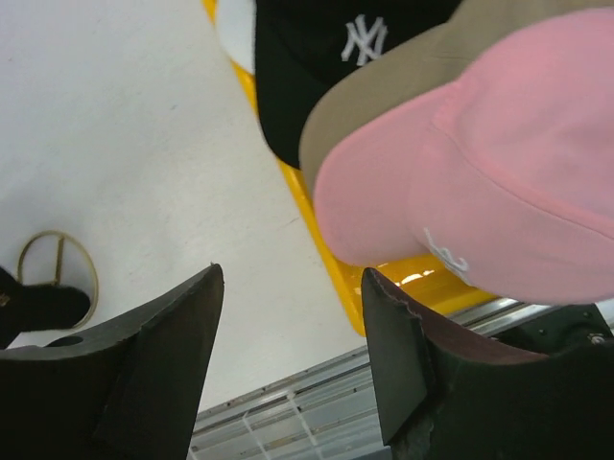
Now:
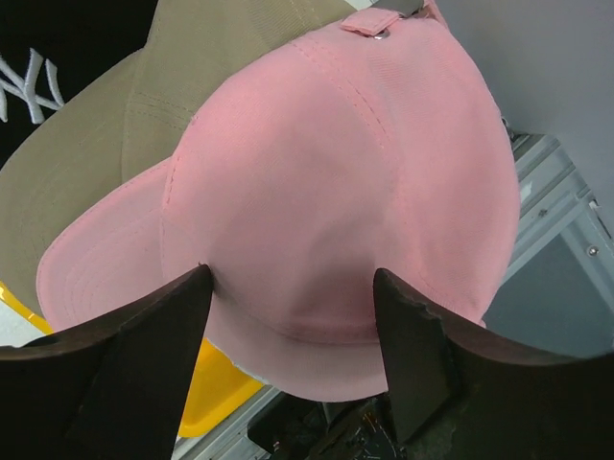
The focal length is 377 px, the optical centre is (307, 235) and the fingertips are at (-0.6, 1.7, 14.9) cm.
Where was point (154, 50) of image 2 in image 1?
[455, 23]
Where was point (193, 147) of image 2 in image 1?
[476, 75]
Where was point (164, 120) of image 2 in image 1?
[449, 67]
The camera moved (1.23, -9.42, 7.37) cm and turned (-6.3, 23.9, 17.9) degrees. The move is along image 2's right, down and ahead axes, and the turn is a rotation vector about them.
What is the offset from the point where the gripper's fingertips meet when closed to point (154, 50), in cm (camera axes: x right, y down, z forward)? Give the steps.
In image 1: (455, 23)
Lens distortion: small
With the camera's turn undone = (455, 23) rotated by (6.3, -23.9, -17.9) degrees = (217, -38)
Disparity in y = -38 - 50 = -88 px
Pixels from centre = -38 - 235 = -273 px
Depth = (focal length · move down - pixels from centre · move ahead) / disparity = (377 · (-9.42) - (-273) · 7.37) / (-88) = (-3551.34 - (-2012.01)) / (-88) = -1539.33 / (-88) = 17.5 cm
Right of the camera = (x - centre x) · depth / focal length = (154 - 307) · 17.5 / 377 = -7.1 cm
Down from the camera = (y - centre y) · depth / focal length = (50 - 235) · 17.5 / 377 = -8.6 cm
Offset = (right, down, depth) - fingertips = (-7.1, -8.6, 17.5) - (-0.6, 1.7, 14.9) = (-6.5, -10.3, 2.6) cm
Would closing now pinch that exact spot? no
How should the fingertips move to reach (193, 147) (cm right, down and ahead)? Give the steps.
In image 1: (476, 75)
Lens distortion: small
With the camera's turn undone = (476, 75) rotated by (6.3, -23.9, -17.9) degrees = (254, 16)
Disparity in y = 16 - 147 = -131 px
Pixels from centre = 16 - 235 = -219 px
Depth = (focal length · move down - pixels from centre · move ahead) / disparity = (377 · (-9.42) - (-219) · 7.37) / (-131) = (-3551.34 - (-1614.03)) / (-131) = -1937.31 / (-131) = 14.8 cm
Right of the camera = (x - centre x) · depth / focal length = (193 - 307) · 14.8 / 377 = -4.5 cm
Down from the camera = (y - centre y) · depth / focal length = (147 - 235) · 14.8 / 377 = -3.5 cm
Offset = (right, down, depth) - fingertips = (-4.5, -3.5, 14.8) - (-0.6, 1.7, 14.9) = (-3.9, -5.2, -0.1) cm
Would closing now pinch that exact spot? no
